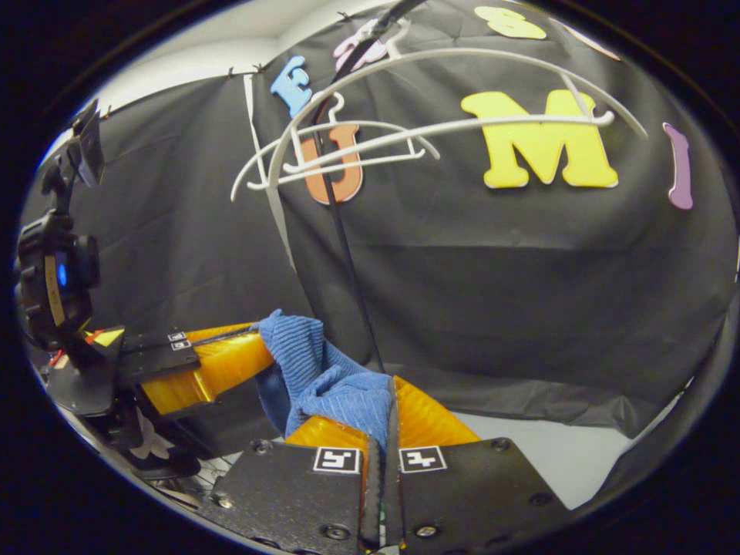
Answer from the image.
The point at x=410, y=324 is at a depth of 0.874 meters.
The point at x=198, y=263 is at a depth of 0.909 meters.
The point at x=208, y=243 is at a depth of 0.907 meters.
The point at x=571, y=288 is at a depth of 0.500 meters.
